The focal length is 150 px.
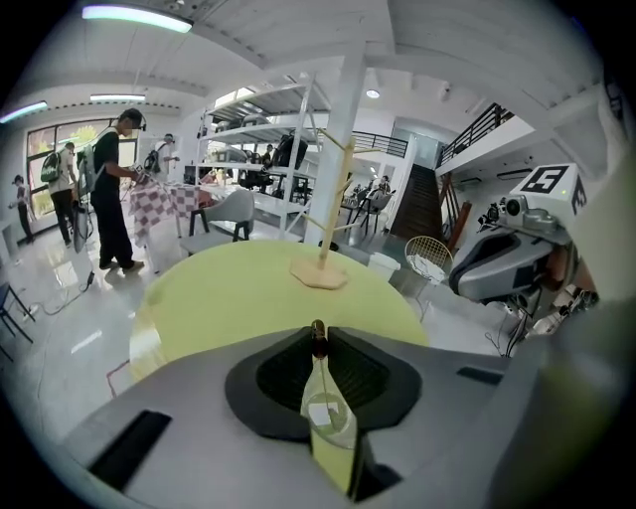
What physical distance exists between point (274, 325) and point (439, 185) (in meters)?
6.50

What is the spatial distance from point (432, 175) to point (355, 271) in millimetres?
7034

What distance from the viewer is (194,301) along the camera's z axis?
8.85 inches

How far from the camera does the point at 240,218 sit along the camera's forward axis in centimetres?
110.1

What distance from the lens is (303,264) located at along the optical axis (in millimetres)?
414

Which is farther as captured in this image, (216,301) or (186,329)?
(216,301)

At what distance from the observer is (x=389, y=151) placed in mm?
5810

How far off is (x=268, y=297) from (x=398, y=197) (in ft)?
11.30

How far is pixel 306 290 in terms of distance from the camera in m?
0.33

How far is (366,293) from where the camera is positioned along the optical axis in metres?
0.37

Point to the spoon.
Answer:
[318, 346]

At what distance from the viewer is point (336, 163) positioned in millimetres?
1473

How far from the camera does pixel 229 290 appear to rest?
0.28 meters

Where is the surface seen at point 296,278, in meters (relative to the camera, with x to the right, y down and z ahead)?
(-0.053, 0.063, 0.363)

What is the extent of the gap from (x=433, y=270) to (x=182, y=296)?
1673 millimetres

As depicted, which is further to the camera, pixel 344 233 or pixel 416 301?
pixel 344 233

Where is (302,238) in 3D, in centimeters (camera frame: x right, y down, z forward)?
(-22.2, -22.2, 212.5)

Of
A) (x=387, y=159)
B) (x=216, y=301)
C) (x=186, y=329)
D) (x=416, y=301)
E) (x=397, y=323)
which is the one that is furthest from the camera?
(x=387, y=159)

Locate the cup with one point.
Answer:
(330, 423)
